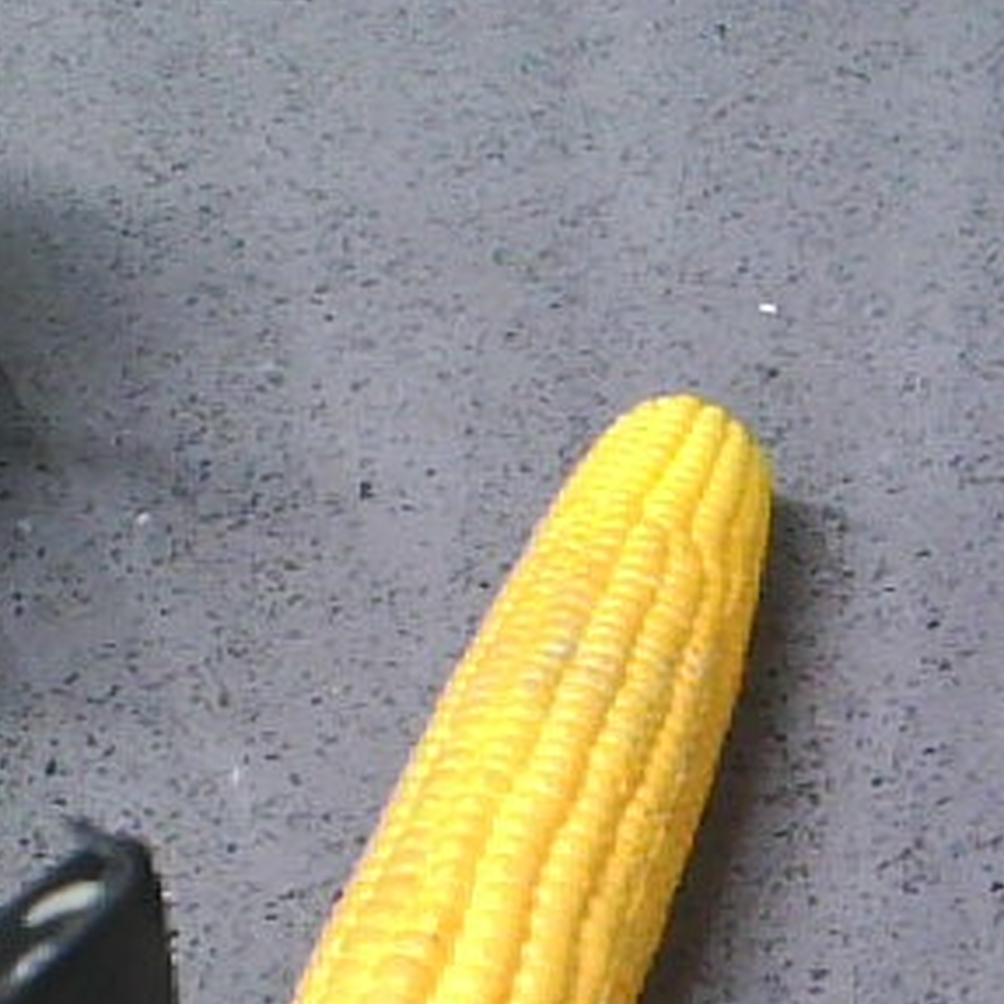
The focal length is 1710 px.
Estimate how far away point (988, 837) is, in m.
0.314
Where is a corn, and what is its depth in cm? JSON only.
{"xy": [488, 939], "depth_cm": 24.6}
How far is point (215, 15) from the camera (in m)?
0.513
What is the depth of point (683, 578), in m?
0.300
